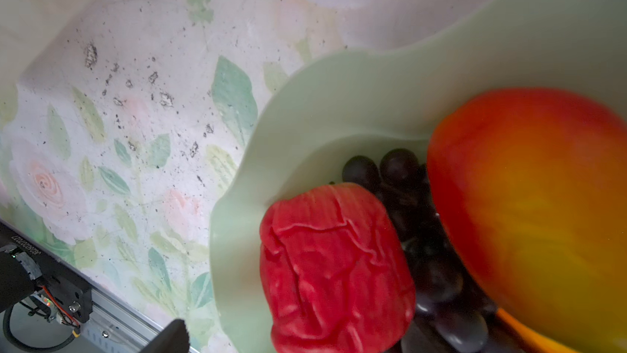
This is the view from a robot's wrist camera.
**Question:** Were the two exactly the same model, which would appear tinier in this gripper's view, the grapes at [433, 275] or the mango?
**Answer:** the grapes

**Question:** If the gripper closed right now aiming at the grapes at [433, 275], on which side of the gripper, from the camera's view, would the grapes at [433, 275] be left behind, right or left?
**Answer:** right

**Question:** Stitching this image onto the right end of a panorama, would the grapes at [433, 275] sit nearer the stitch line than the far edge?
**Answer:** no

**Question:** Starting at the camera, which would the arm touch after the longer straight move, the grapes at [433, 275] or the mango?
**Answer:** the grapes

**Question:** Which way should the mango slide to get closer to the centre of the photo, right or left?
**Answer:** left

